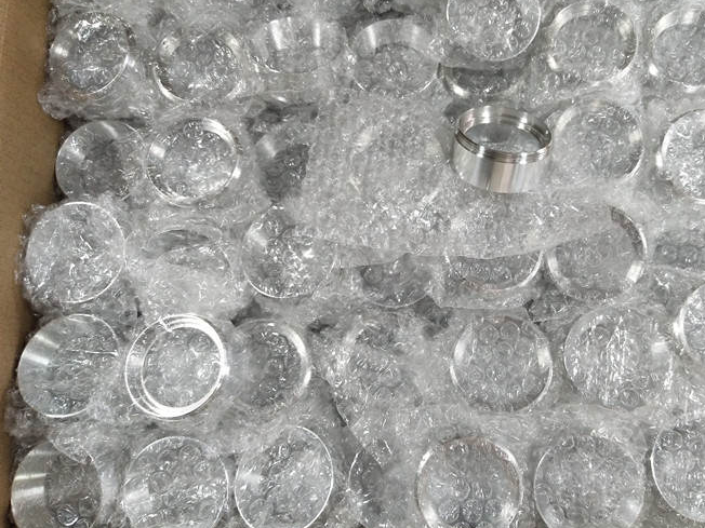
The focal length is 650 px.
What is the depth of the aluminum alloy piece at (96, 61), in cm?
43.7
